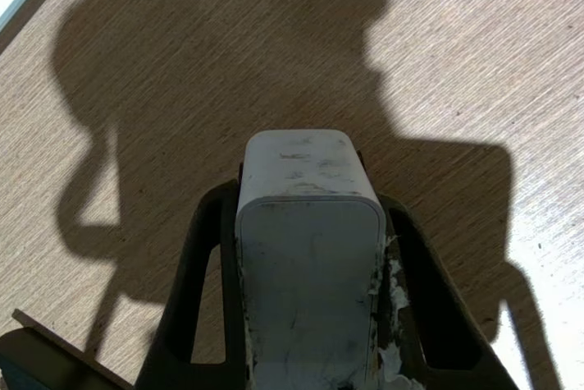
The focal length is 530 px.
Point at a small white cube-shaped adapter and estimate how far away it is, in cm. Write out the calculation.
Pixel: (309, 217)
Opposite edges: (240, 274), (380, 274)
Apparent size = 380 − 240 = 140 px
Physical size ≈ 2.8 cm
Depth = focal length × physical size / apparent size = 530 × 2.8 / 140 = 10.6 cm
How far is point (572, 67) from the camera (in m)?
0.136
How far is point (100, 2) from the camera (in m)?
0.157
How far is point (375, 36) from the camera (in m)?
0.144
